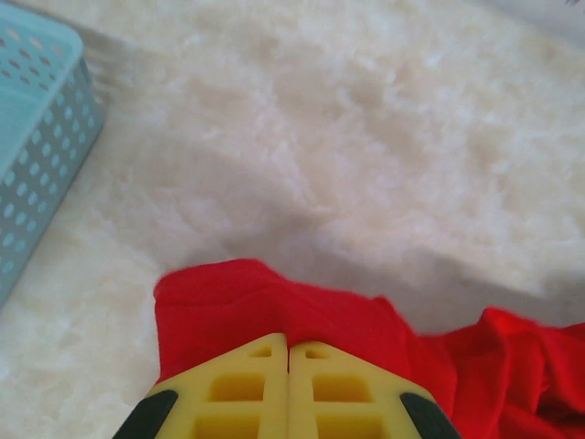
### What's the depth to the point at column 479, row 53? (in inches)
The point at column 479, row 53 sits about 16.1 in away.

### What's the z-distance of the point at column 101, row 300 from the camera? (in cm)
I'd say 25.5 cm.

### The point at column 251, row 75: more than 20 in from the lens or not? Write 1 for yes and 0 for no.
0

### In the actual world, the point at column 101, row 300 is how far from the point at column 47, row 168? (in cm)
Best guess: 9.7 cm.

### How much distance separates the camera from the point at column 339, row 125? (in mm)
Depth: 342 mm.

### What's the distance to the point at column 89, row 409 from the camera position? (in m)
0.233 m from the camera.

